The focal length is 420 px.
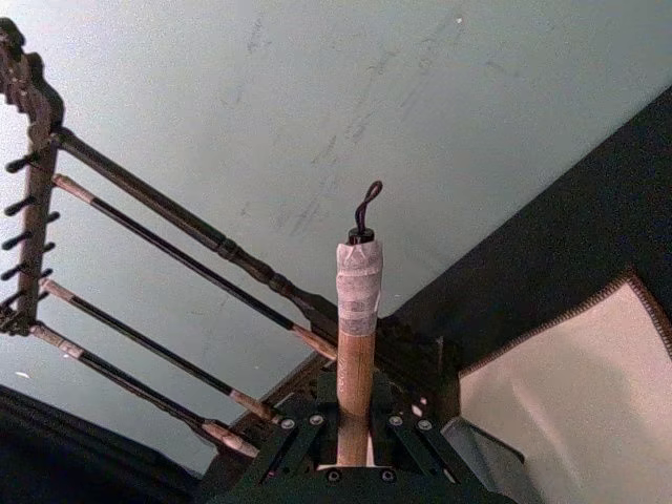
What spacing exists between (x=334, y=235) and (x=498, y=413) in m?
0.257

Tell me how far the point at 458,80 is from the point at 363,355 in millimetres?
281

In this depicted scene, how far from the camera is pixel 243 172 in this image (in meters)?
0.441

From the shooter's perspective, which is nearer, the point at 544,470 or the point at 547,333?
the point at 544,470

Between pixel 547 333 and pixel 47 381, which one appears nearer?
pixel 547 333

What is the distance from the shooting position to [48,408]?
3.077 feet

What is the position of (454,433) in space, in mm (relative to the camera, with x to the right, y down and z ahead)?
(63, 94, 215)

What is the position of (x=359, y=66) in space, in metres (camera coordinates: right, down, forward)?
(0.022, -0.157, 0.348)

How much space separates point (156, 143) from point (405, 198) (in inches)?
10.66

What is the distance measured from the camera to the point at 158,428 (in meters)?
0.903

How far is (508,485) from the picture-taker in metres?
0.189

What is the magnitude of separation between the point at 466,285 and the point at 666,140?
18.7 cm

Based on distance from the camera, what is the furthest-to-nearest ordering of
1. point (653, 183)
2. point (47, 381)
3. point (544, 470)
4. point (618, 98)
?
point (47, 381) > point (618, 98) > point (653, 183) > point (544, 470)

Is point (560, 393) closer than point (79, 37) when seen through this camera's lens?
Yes

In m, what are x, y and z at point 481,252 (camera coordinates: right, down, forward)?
(0.145, 0.000, 0.404)

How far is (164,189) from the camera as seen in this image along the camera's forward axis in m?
0.479

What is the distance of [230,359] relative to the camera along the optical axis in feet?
2.195

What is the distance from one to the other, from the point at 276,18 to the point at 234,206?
0.204 m

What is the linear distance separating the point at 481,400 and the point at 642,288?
124 millimetres

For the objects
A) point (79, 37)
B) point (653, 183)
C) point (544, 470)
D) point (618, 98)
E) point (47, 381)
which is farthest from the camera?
point (47, 381)

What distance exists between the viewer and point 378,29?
0.327 metres

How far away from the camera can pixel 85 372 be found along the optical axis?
809mm

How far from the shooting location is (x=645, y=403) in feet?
0.624
